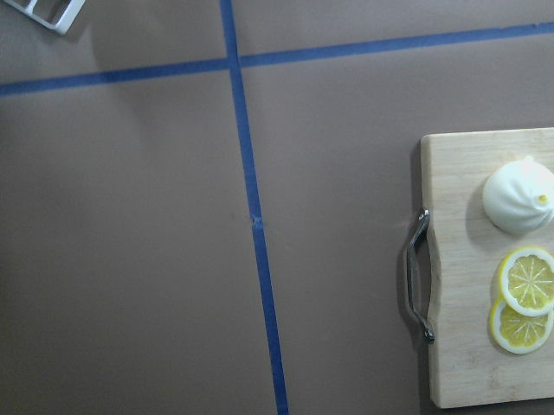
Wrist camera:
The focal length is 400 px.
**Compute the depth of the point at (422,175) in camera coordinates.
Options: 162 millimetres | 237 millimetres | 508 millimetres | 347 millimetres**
347 millimetres

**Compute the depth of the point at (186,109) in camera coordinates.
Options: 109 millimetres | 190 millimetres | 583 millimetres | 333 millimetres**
333 millimetres

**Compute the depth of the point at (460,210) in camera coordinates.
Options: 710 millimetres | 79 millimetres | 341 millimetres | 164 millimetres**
341 millimetres

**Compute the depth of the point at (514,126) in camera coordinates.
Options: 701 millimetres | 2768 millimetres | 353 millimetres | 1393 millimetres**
353 millimetres

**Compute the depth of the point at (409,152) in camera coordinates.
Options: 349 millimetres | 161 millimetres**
349 millimetres

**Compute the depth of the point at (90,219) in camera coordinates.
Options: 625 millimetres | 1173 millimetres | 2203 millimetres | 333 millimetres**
333 millimetres

